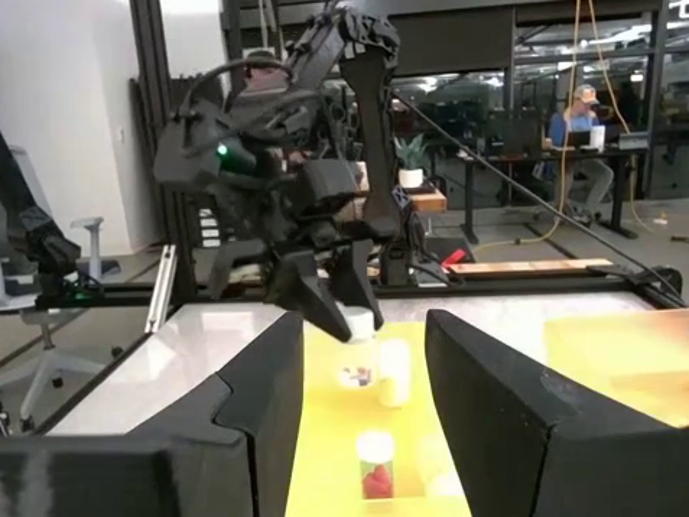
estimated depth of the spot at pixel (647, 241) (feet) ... 13
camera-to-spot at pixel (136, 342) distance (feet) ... 2
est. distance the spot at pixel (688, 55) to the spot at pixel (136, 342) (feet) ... 17
